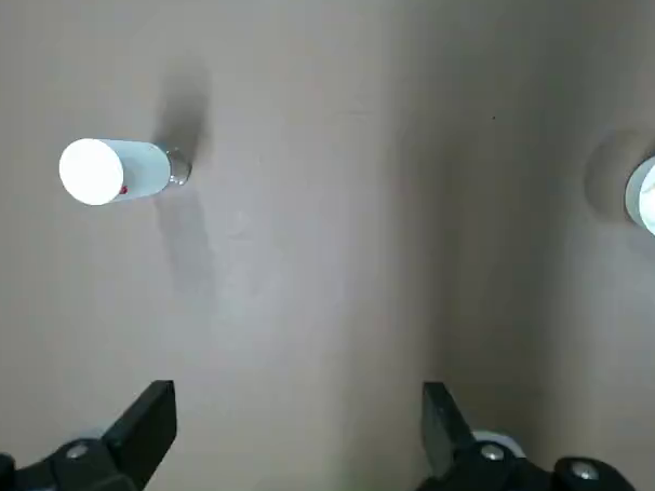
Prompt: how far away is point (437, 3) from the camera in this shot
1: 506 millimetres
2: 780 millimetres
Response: 1: 506 millimetres

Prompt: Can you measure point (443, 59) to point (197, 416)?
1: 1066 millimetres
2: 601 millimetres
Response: 2: 601 millimetres

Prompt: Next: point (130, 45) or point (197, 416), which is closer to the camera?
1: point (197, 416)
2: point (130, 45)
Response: 2: point (130, 45)

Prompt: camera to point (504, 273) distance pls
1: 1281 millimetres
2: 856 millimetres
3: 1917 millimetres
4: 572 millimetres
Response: 4: 572 millimetres

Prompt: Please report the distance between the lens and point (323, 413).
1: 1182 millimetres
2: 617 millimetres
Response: 2: 617 millimetres

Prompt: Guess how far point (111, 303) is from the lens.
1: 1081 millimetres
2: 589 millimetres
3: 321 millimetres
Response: 2: 589 millimetres

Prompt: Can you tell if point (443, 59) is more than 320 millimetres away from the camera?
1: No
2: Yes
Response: 2: Yes

